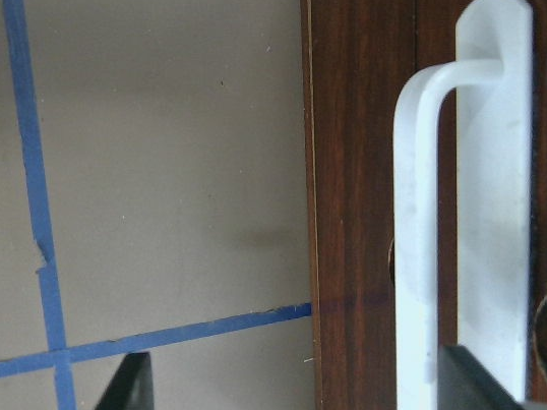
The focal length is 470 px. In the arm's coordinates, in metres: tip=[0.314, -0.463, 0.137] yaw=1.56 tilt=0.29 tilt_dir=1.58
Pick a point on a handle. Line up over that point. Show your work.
Handle: at (492, 68)
Where the gripper would land: (213, 257)
Error right in the image: about 0.054 m
Error up in the image: about 0.094 m
Image right, in the arm's axes = (cos(yaw), sin(yaw)) = (cos(1.56), sin(1.56)) = (0.011, 1.000)
Image up, in the arm's axes = (-sin(yaw), cos(yaw)) = (-1.000, 0.011)
Move = error right * image right + error up * image up = 0.054 * (0.011, 1.000) + 0.094 * (-1.000, 0.011) = (-0.093, 0.055) m
Target = tip + move = (0.314, -0.463) + (-0.093, 0.055) = (0.221, -0.408) m
Distance to move = sqrt((-0.093)^2 + 0.055^2) = 0.108 m
Lined up to begin with (within 0.02 m)? 0.108 >= 0.02, so no
